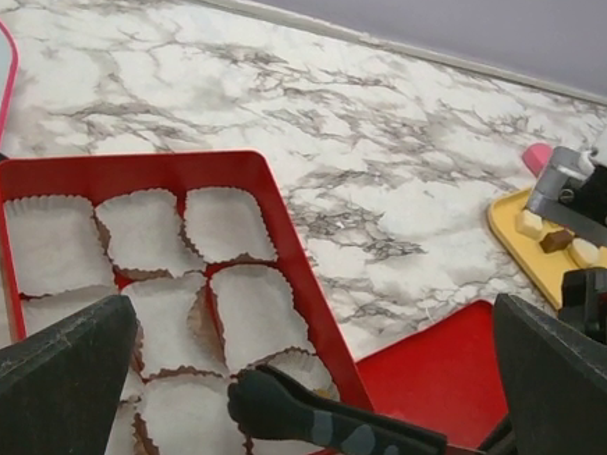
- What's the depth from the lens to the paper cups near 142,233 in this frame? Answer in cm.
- ~47.0 cm
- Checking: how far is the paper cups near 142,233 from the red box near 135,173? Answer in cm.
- ~4.7 cm
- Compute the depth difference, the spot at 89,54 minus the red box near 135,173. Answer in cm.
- ~12.0 cm
